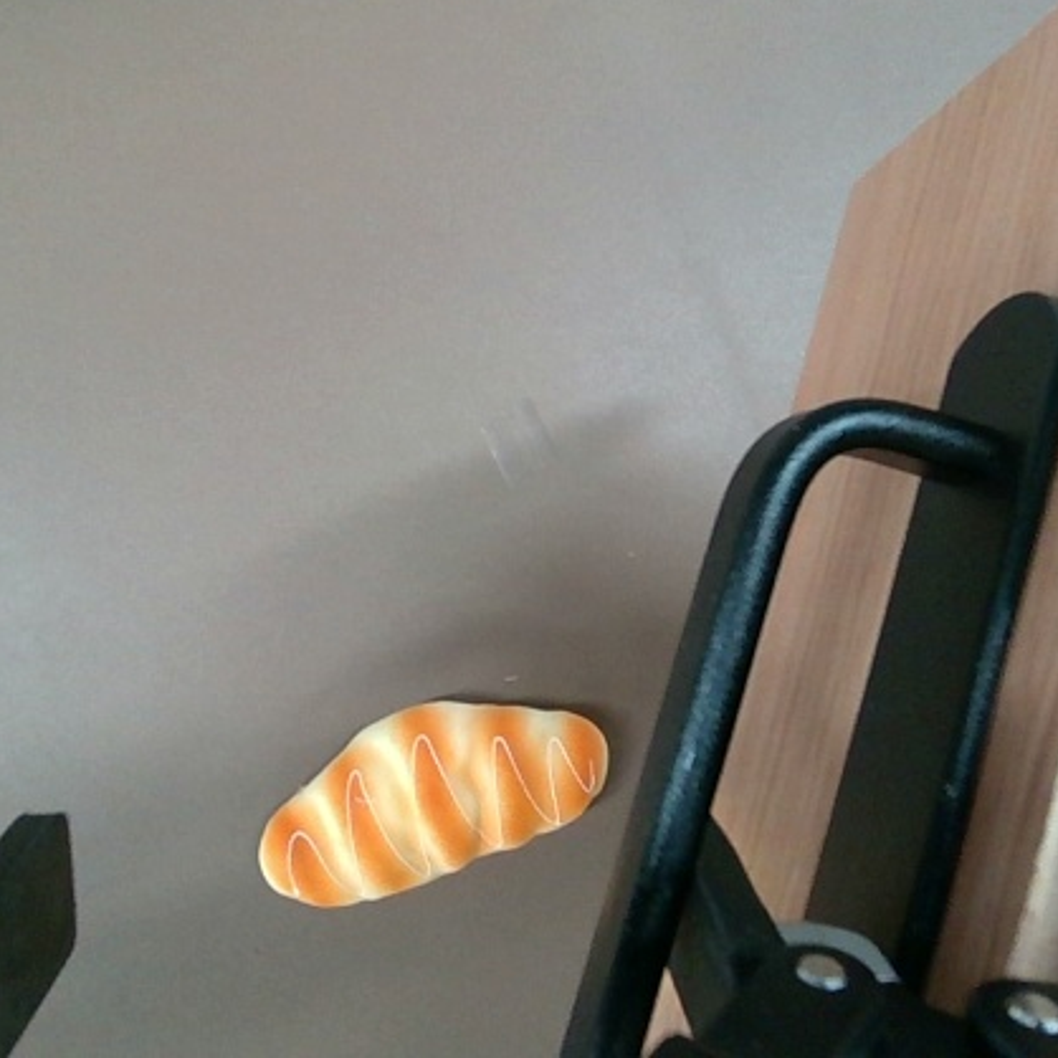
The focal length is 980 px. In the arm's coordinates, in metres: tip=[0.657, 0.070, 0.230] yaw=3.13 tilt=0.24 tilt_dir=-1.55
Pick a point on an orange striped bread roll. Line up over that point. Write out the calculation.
Orange striped bread roll: pixel (436, 806)
Spot straight below the gripper: (399, 641)
Error right in the picture: about 0.014 m
Error up in the picture: about -0.057 m
Picture right, in the arm's axes = (cos(yaw), sin(yaw)) = (cos(3.13), sin(3.13)) = (-1.000, 0.012)
Picture up, in the arm's axes = (-sin(yaw), cos(yaw)) = (-0.012, -1.000)
Move = error right * picture right + error up * picture up = 0.014 * (-1.000, 0.012) + (-0.057) * (-0.012, -1.000) = (-0.013, 0.057) m
New position = tip + move = (0.657, 0.070) + (-0.013, 0.057) = (0.644, 0.127) m
Distance to move = sqrt((-0.013)^2 + 0.057^2) = 0.058 m
Lined up already (within 0.02 m)? 0.058 >= 0.02, so no
